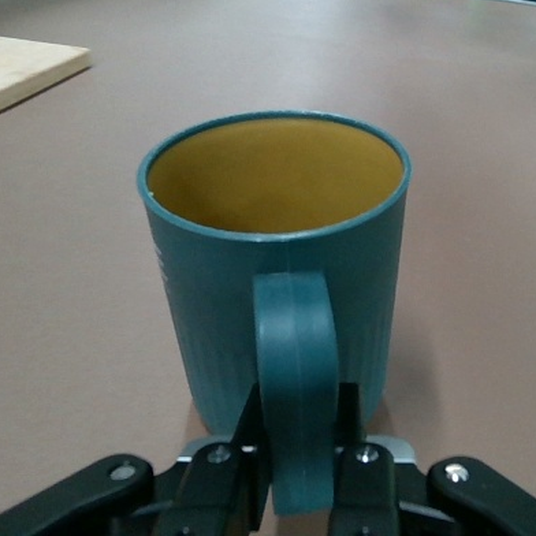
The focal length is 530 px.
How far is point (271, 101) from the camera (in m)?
0.513
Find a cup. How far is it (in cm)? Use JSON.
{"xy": [274, 208], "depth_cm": 20.5}
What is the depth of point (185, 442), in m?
0.189
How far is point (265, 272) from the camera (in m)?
0.133
